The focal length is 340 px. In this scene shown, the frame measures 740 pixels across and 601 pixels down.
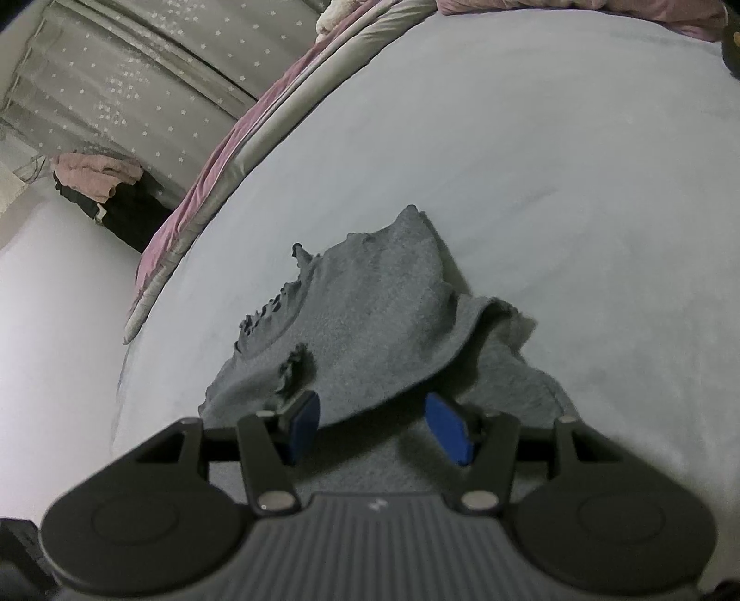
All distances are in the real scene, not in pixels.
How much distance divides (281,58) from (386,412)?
233.8 centimetres

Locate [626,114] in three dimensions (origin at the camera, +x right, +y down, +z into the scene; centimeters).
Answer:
(17.8, -14.5, 16.3)

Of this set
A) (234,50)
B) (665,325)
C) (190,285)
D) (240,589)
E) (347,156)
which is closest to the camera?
(240,589)

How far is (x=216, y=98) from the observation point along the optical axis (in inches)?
68.78

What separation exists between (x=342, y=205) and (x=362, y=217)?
2.18 inches

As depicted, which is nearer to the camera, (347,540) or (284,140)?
(347,540)

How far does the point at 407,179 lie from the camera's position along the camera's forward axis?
307 millimetres

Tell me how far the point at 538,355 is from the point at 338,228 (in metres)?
0.26

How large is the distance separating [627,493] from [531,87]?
329 mm

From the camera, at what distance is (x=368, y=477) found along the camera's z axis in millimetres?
170

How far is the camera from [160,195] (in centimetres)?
215.7

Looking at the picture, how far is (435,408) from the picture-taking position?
0.12 m

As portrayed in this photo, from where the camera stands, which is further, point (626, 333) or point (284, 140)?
point (284, 140)

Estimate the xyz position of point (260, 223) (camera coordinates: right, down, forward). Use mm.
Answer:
(-203, -163, 556)

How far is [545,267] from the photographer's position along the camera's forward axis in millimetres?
175

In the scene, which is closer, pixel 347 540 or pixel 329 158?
pixel 347 540

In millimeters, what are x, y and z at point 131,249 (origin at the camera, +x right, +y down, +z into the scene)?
(-1945, -541, 2167)

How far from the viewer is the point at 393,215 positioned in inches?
11.60

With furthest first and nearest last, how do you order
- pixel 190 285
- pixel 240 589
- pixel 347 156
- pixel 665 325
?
1. pixel 190 285
2. pixel 347 156
3. pixel 665 325
4. pixel 240 589

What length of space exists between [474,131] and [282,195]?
0.37m

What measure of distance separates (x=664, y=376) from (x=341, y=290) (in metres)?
0.24

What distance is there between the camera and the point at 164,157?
1941 mm

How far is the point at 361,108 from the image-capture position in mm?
504
